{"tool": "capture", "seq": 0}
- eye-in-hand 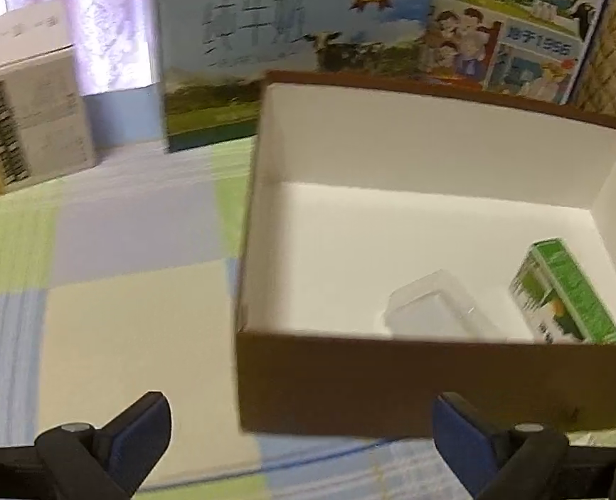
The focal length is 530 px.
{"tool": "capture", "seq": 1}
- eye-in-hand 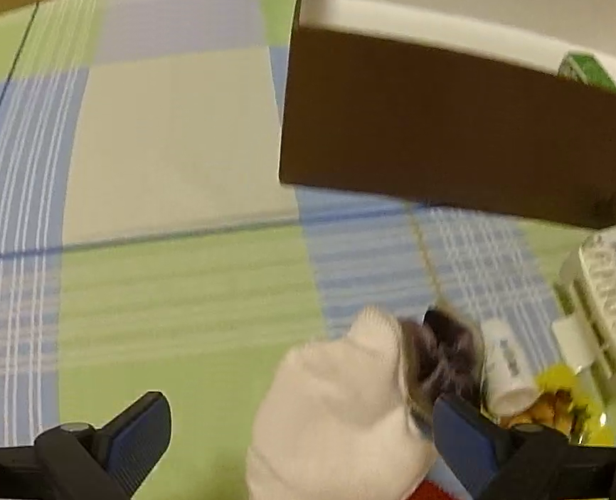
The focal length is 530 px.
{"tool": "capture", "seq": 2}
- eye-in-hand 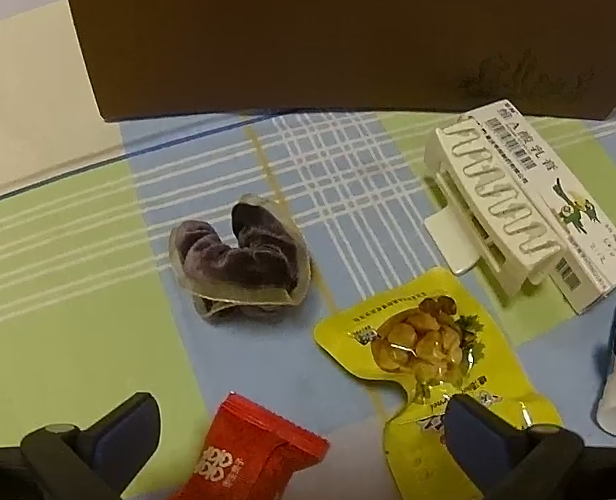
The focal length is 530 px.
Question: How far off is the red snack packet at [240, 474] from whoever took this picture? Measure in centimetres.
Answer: 19.5 cm

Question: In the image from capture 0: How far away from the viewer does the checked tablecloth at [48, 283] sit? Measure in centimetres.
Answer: 39.1 cm

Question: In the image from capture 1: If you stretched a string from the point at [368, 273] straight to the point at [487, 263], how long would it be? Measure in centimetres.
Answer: 7.8 cm

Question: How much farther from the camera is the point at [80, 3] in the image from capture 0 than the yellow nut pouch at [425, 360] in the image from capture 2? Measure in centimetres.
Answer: 99.4 cm

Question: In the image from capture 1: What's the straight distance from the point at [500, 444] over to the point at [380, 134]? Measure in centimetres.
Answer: 21.9 cm

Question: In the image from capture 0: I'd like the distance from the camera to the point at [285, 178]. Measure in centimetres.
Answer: 48.5 cm

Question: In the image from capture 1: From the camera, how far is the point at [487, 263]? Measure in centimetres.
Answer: 32.0 cm

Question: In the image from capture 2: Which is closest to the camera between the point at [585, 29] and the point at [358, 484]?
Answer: the point at [358, 484]

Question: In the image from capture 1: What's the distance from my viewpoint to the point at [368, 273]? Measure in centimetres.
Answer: 30.9 cm

